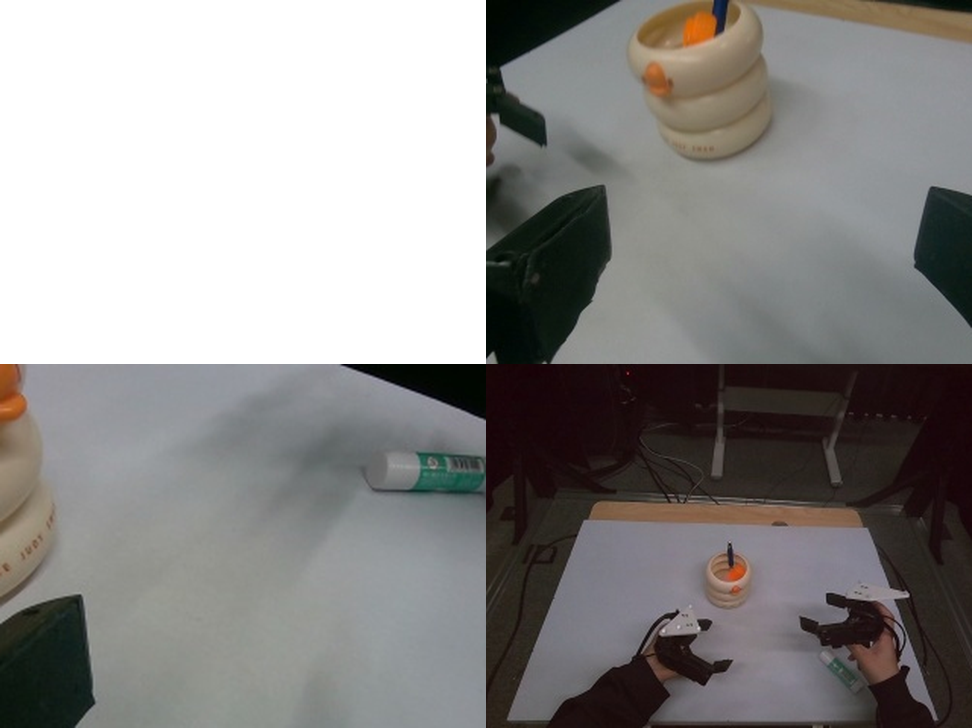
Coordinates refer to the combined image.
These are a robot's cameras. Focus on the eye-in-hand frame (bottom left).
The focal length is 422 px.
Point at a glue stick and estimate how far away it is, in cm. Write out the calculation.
Pixel: (430, 471)
Edges: (432, 490), (433, 453)
Size in pixels = sqrt((433 - 432)^2 + (490 - 453)^2) = 37 px
Real size ≈ 2.4 cm
Distance = focal length * real size / size in pixels = 422 * 2.4 / 37 = 27.4 cm
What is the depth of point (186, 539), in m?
0.22
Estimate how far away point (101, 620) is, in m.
0.18
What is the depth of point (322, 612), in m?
0.20
